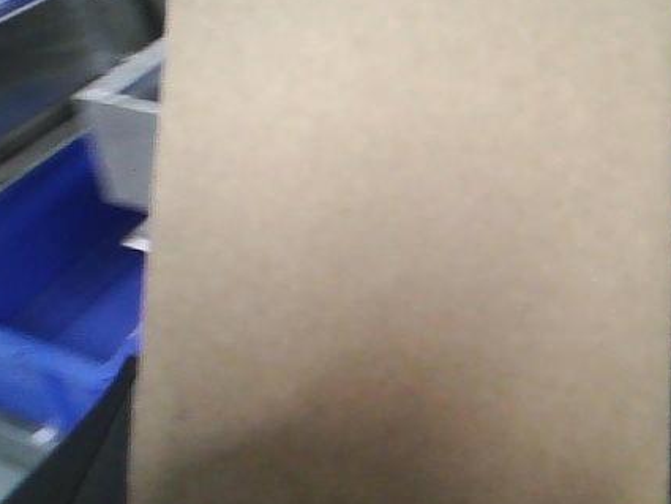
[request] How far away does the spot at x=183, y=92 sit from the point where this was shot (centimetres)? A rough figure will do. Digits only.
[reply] 8
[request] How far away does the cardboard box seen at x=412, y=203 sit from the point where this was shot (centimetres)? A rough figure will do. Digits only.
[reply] 8
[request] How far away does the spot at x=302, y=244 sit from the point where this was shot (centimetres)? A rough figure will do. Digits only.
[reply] 8
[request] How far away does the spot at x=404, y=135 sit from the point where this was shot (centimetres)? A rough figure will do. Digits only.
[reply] 8
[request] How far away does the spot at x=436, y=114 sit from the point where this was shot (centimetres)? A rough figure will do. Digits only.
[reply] 8
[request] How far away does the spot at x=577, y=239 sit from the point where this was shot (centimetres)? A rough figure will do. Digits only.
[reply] 8
